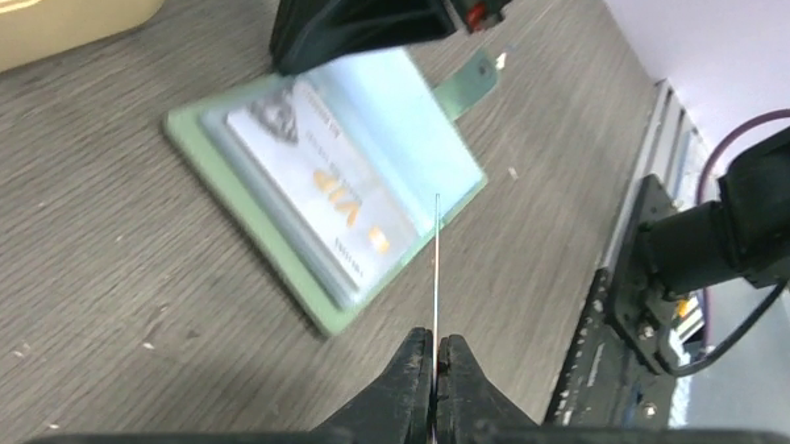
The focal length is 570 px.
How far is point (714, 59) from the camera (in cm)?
63.6
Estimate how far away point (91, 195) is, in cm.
18.5
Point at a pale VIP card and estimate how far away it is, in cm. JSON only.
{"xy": [320, 173], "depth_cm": 24.2}
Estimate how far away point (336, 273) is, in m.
0.234
